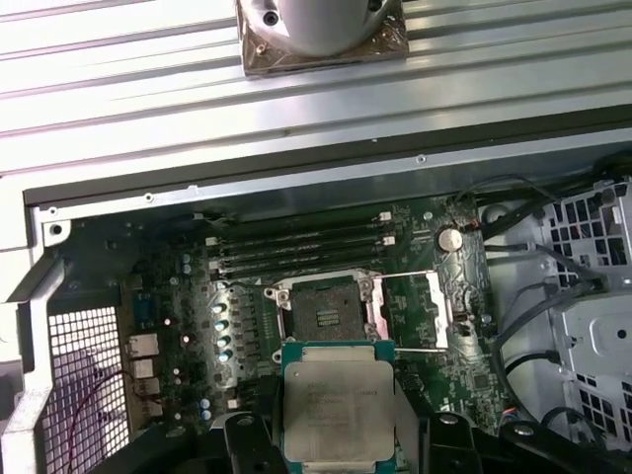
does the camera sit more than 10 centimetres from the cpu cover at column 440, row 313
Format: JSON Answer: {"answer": true}
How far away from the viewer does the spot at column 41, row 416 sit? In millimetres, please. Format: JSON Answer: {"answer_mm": 198}
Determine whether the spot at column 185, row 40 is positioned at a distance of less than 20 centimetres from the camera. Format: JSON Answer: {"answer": false}
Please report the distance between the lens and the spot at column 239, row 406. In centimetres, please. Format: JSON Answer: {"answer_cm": 32}
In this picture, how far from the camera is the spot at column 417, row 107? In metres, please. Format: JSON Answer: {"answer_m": 0.37}
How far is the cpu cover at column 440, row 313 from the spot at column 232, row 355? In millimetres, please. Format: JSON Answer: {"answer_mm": 176}
